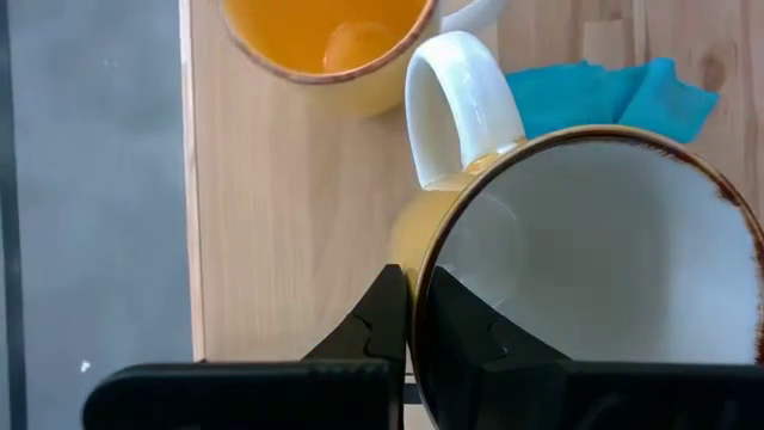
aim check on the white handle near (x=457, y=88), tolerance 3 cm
no
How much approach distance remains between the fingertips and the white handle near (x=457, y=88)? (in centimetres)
The approach-axis offset between the TCP and the white handle near (x=457, y=88) is 1.2 cm.
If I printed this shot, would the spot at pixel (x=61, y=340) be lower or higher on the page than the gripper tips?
In the shot, the spot at pixel (x=61, y=340) appears lower than the gripper tips.
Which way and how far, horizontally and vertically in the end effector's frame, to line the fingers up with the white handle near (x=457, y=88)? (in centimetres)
To center the white handle near (x=457, y=88) on the tool axis, the gripper moves 0.9 cm right and 5.3 cm up.
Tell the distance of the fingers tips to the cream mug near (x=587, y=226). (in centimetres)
The gap from the gripper tips to the cream mug near (x=587, y=226) is around 5.9 cm.
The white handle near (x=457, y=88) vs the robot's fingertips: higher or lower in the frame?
In the frame, the white handle near (x=457, y=88) appears higher than the robot's fingertips.
